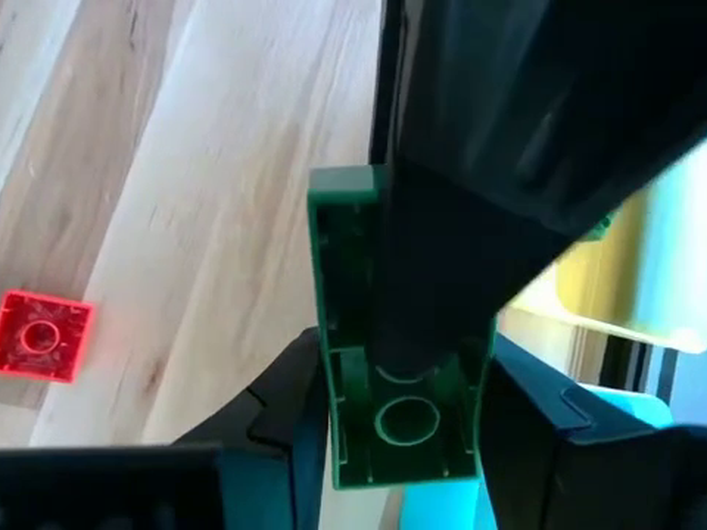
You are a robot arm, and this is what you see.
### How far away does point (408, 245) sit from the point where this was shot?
6.6 cm.

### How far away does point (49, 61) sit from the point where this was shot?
21.4 cm.

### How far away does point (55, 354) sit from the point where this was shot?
19.2 cm.

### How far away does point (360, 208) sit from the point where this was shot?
7.6 cm.

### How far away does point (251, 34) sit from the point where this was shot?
25.1 cm.

